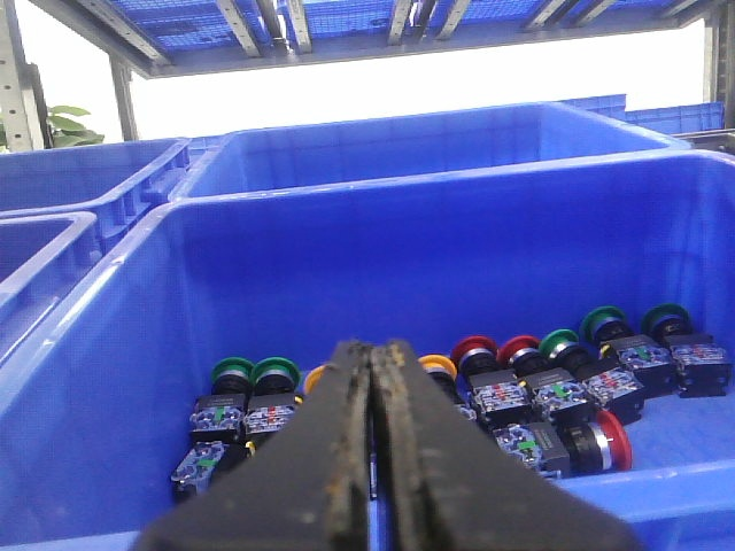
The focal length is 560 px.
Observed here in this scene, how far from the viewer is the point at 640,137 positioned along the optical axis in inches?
21.29

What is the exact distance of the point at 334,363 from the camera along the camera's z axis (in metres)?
0.106

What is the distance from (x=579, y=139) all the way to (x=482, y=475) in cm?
65.5

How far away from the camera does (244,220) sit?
0.425 meters

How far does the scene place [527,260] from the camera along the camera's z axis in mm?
454

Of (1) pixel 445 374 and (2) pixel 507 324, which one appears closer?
(1) pixel 445 374

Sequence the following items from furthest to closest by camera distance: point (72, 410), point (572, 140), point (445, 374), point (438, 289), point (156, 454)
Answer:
point (572, 140) → point (438, 289) → point (445, 374) → point (156, 454) → point (72, 410)

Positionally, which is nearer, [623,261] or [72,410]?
[72,410]

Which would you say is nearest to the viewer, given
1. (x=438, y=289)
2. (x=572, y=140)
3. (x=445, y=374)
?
(x=445, y=374)

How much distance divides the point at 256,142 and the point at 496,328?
40.2cm

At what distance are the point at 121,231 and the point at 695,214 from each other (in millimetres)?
456

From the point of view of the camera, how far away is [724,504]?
145 millimetres

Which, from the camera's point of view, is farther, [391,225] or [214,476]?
[391,225]

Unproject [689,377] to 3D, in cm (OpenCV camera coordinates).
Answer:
(22.9, 9.1, 40.5)

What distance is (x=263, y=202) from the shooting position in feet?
1.383

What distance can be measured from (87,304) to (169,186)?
12.86 inches

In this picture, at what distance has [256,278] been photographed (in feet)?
1.448

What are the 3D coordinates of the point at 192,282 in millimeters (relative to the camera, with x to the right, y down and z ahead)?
(-134, 25, 430)

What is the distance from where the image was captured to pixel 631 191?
0.439m

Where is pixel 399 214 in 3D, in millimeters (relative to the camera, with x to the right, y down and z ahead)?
(23, -28, 431)

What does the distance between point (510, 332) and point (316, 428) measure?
420 millimetres

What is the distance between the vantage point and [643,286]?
1.542 ft
